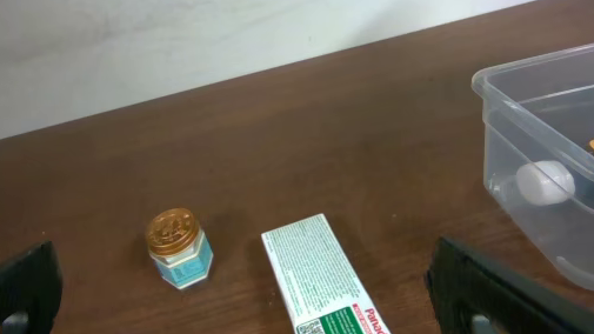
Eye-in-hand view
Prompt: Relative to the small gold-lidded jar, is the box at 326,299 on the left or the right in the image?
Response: right

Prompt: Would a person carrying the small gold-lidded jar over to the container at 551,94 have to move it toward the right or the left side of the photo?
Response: right

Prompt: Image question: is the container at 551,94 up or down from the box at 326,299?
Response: up

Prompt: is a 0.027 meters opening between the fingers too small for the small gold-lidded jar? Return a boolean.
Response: true

